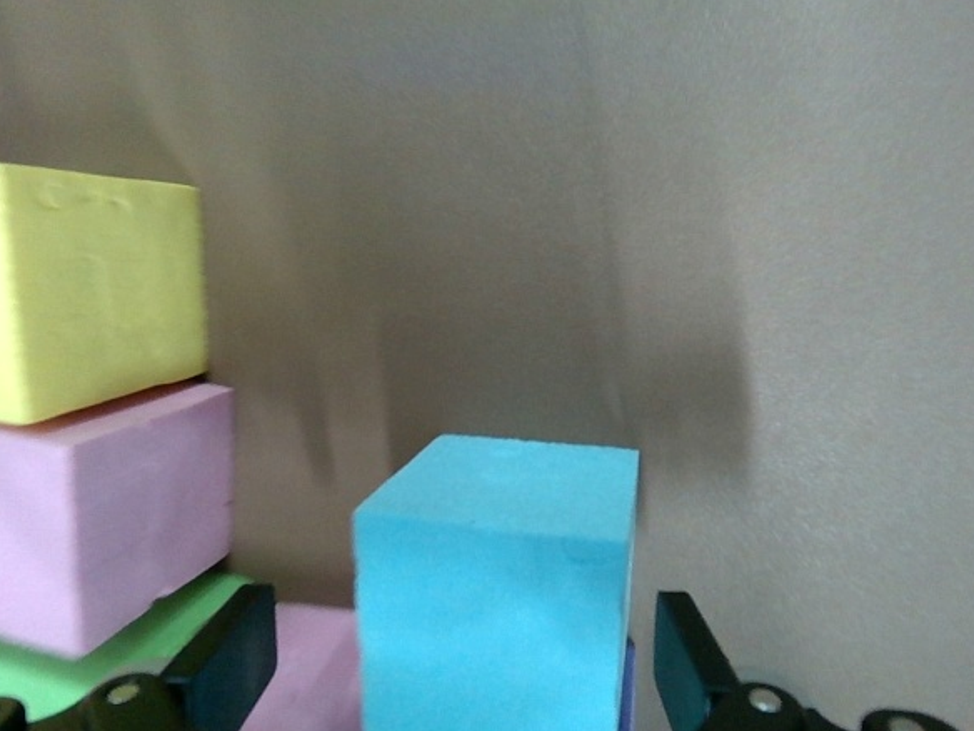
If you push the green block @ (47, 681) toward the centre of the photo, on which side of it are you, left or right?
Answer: left
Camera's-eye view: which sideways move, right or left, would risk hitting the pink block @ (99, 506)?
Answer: left
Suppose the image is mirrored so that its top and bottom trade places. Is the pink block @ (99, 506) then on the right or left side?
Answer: left
